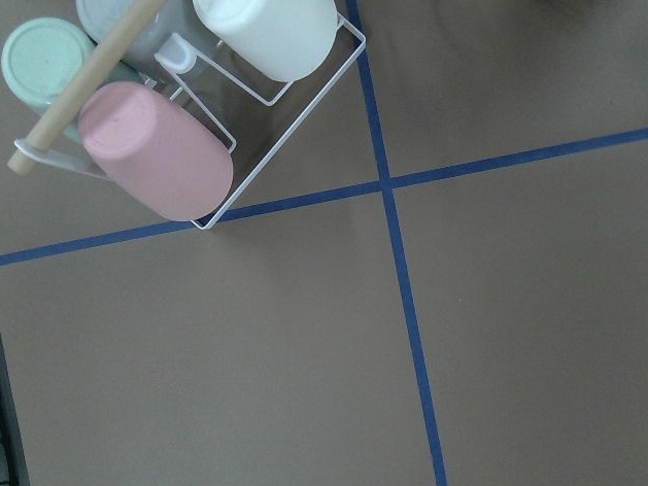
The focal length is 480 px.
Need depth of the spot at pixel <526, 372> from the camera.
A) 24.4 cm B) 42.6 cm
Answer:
B) 42.6 cm
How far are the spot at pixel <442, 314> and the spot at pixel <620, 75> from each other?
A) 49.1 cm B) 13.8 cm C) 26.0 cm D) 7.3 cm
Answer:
C) 26.0 cm
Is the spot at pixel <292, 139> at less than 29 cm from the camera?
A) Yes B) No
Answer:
B) No
